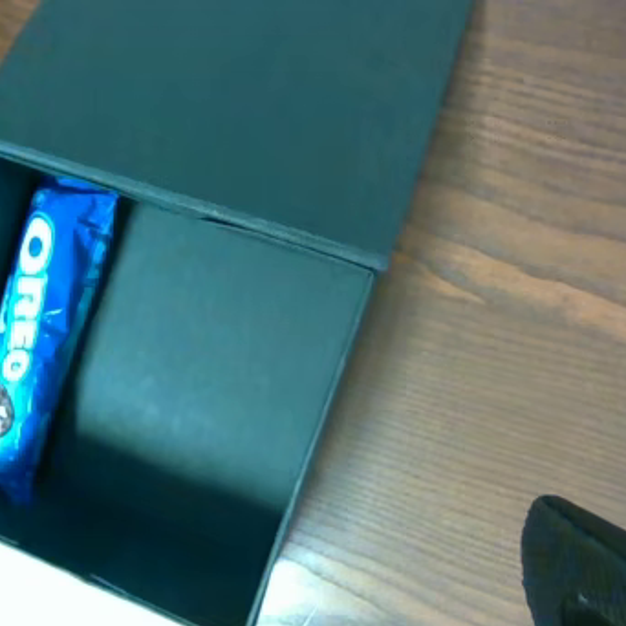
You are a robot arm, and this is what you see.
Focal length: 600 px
**To line the hand up with the lid at (244, 108), how far left or right, and how far up or down? (in m)**
right by 0.007 metres, up by 0.050 metres

**Which way must you shift to be aligned with the Oreo packet at (53, 280): left or right?**
left

**Report the distance the Oreo packet at (53, 280) lies ahead of the fingertips along the gripper's heading. (in m)**
about 0.222 metres

